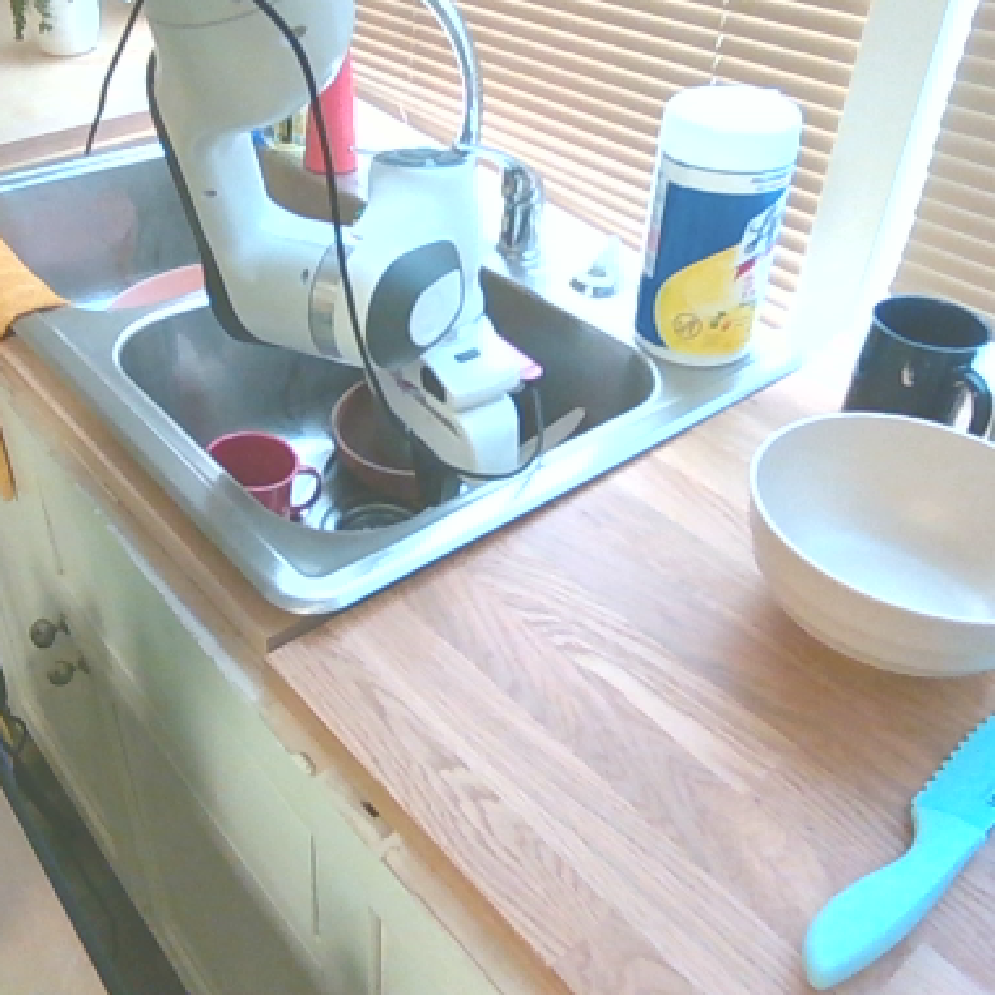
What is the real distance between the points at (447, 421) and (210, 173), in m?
0.284
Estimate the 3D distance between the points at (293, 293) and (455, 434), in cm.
19.0
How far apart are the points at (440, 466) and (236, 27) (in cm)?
46.1
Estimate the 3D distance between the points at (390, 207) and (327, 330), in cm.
9.6
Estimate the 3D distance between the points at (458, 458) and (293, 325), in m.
0.192
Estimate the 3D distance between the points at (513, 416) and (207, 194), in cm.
28.6
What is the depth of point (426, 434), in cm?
87.1
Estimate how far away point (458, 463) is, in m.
0.832
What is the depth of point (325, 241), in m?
0.709
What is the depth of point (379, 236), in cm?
69.7
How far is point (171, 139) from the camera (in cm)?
63.1
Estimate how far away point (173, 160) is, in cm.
65.1
